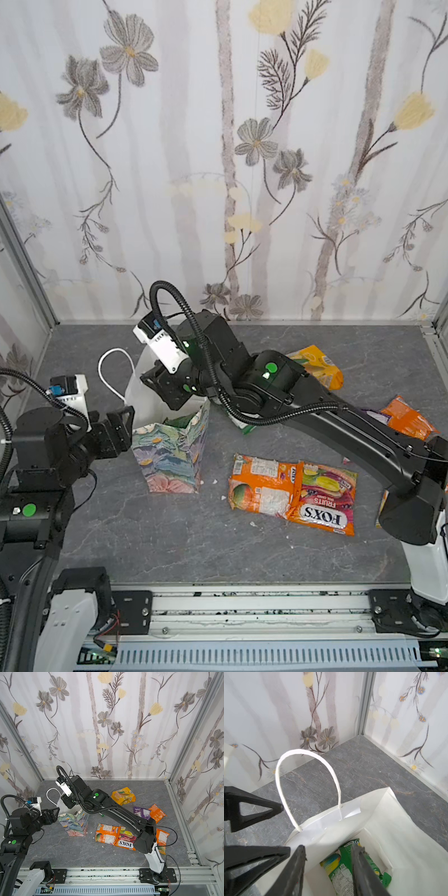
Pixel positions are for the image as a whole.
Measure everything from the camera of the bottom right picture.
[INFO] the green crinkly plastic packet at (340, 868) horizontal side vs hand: Right.
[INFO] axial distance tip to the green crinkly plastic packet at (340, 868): 126 mm.
